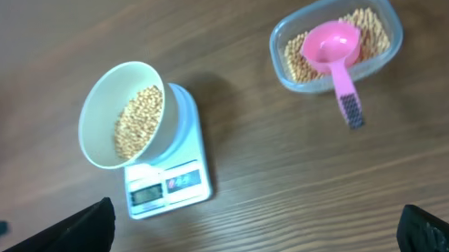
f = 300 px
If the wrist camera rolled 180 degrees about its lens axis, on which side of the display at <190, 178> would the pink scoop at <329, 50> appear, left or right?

Left.

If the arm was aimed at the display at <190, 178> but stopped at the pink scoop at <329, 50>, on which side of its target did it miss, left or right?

Right.

